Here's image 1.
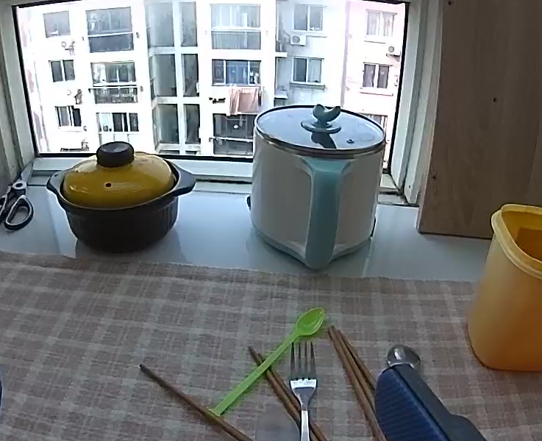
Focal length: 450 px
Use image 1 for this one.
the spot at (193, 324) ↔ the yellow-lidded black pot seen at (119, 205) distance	6.7 inches
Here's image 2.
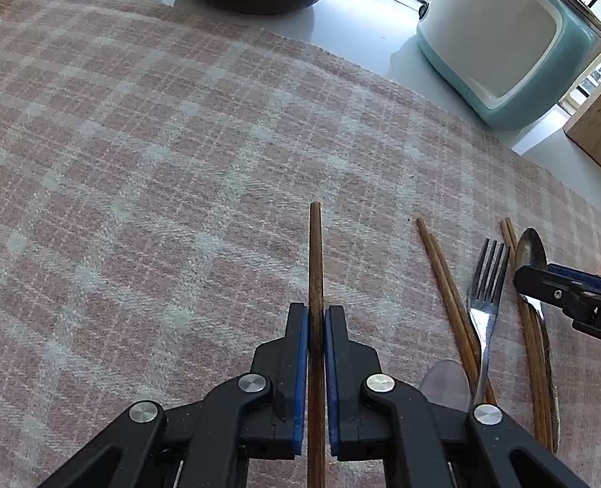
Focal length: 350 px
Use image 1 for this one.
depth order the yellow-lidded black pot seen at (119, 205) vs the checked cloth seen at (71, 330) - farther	The yellow-lidded black pot
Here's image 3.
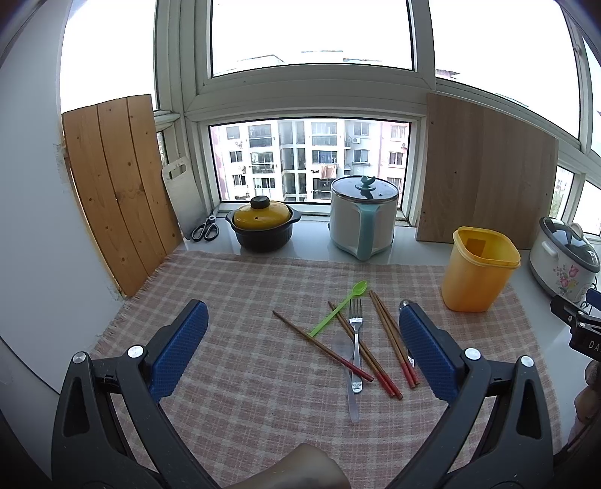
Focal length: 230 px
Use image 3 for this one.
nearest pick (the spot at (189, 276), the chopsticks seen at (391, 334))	The chopsticks seen at (391, 334)
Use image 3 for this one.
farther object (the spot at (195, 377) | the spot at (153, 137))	The spot at (153, 137)
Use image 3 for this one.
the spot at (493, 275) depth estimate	11.7 inches
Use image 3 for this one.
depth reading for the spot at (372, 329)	14.6 inches
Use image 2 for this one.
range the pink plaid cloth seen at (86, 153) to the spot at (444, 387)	9.2 inches
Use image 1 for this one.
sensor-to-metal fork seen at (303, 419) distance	14.2 inches
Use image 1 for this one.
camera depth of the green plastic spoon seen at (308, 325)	18.2 inches
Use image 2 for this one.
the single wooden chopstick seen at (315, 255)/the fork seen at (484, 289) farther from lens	The fork
